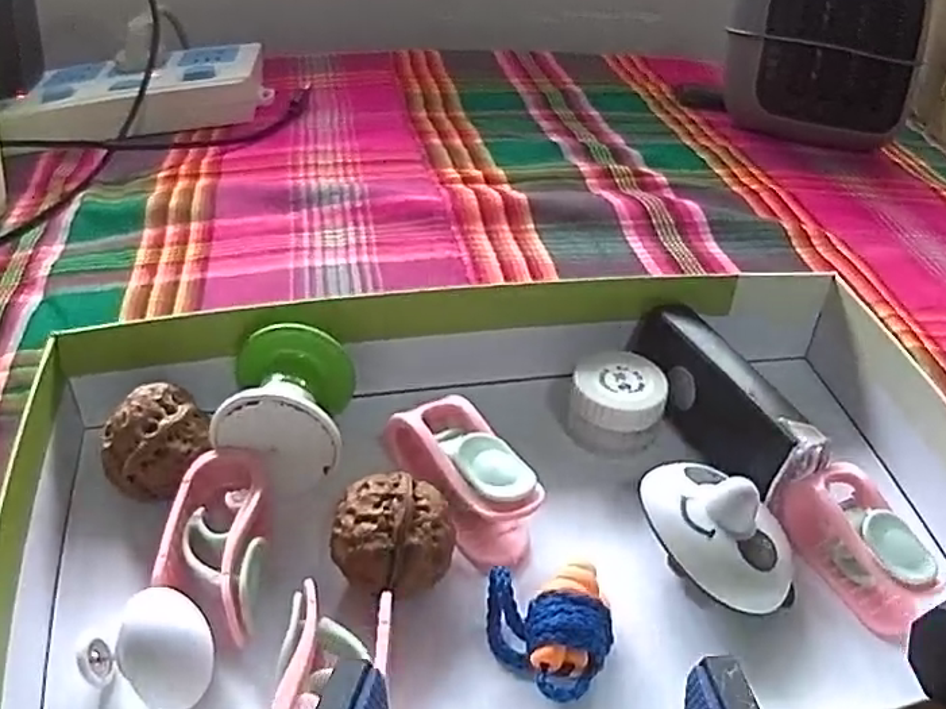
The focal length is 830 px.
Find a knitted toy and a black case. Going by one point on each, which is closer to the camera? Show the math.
Knitted toy: pixel (556, 631), depth ≈ 16.9 cm
Black case: pixel (724, 389), depth ≈ 21.8 cm
Comparison: 16.9 < 21.8
Answer: knitted toy
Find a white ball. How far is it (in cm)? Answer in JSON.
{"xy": [165, 652], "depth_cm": 15.2}
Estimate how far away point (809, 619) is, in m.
0.199
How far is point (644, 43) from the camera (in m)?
0.602
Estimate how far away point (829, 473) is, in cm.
20.7
